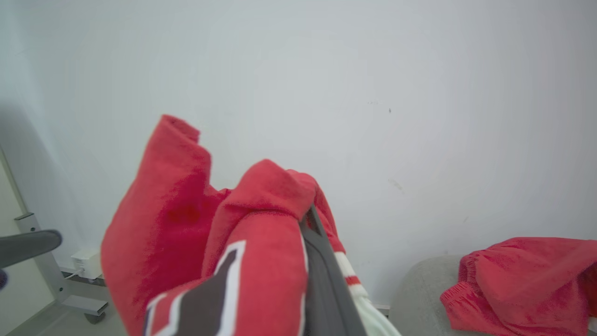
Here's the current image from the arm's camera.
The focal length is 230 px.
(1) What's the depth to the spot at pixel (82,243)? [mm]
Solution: 817 millimeters.
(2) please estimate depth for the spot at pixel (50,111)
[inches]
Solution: 25.8 inches.
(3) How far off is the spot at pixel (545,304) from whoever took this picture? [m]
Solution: 0.222 meters.
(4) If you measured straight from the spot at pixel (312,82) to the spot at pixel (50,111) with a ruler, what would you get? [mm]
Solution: 803 millimeters.
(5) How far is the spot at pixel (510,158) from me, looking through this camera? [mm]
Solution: 448 millimeters.
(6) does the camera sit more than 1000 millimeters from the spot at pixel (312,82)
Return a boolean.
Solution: False
